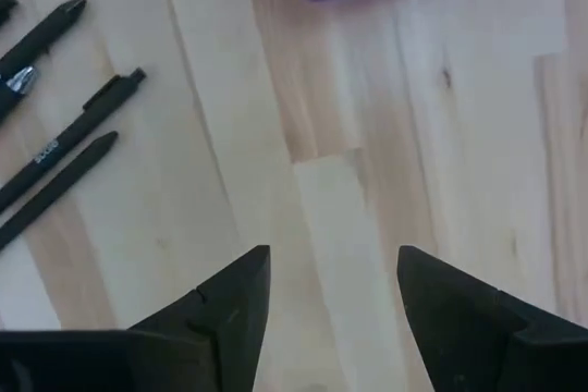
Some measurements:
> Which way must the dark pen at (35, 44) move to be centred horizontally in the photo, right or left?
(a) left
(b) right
b
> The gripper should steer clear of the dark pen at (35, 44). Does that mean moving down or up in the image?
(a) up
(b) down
b
